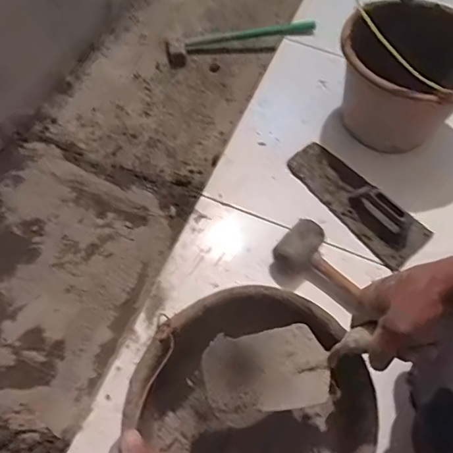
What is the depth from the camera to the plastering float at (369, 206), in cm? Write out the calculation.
Edge pixels: (304, 146), (414, 254)
Actual size parallel to the image plane ~ 28.9 cm
Size in the image = sqrt((414 - 304)**2 + (254 - 146)**2) = 154 px
Focal length ~ 440 px
Depth = focal length * actual size / size in the image = 440 * 28.9 / 154 = 82.6 cm
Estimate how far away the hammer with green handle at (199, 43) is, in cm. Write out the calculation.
Edge pixels: (166, 52), (313, 31)
Actual size parallel to the image plane ~ 36.3 cm
Size in the image = sqrt((313 - 166)**2 + (52 - 31)**2) = 148 px
Depth = focal length * actual size / size in the image = 440 * 36.3 / 148 = 107.9 cm
